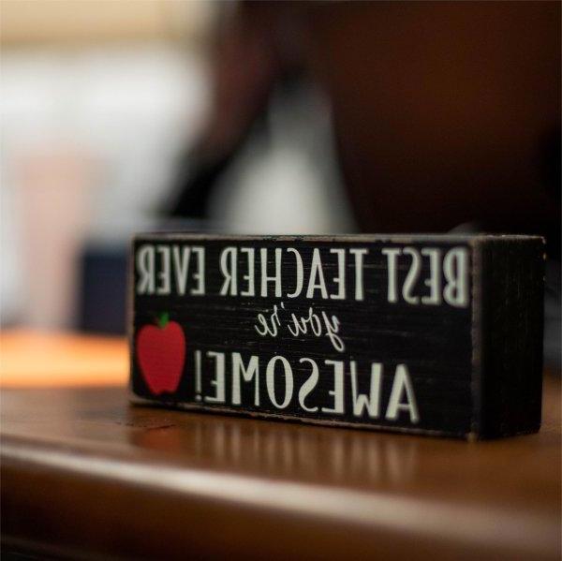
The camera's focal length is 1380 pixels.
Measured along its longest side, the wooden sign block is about 17 centimeters.
